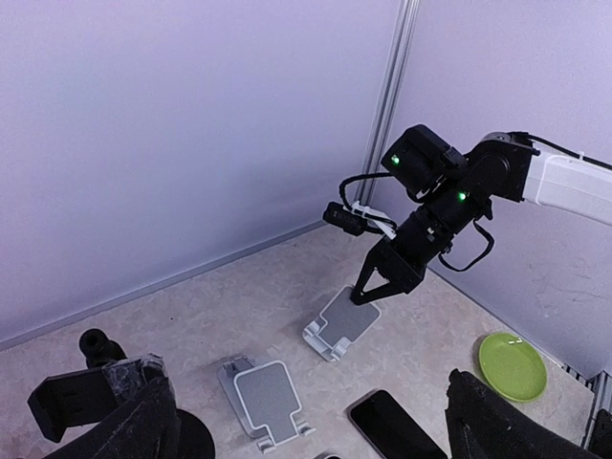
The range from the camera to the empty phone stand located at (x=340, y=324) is forty-five centimetres.
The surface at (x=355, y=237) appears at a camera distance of seventy-five centimetres.
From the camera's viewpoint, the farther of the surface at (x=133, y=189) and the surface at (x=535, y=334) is the surface at (x=535, y=334).
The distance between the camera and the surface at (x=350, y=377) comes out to forty-six centimetres.
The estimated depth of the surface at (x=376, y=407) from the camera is forty-one centimetres.
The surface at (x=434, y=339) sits fifty-three centimetres from the camera.
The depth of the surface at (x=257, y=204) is sixty-four centimetres.
